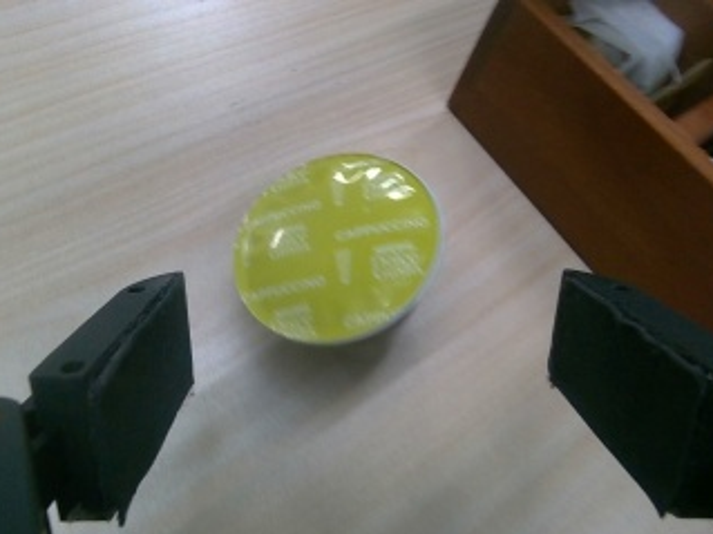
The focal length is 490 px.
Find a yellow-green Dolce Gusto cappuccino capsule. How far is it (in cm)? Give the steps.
Position in the image: (338, 240)
Endpoints: (235, 249), (439, 249)
Apparent span = 439 − 235 = 204 px
Physical span ≈ 5.3 cm
Distance from the camera = focal length × physical span / apparent span = 490 × 5.3 / 204 = 12.7 cm
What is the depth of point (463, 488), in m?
0.14
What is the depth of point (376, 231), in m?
0.12
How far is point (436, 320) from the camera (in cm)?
15.8
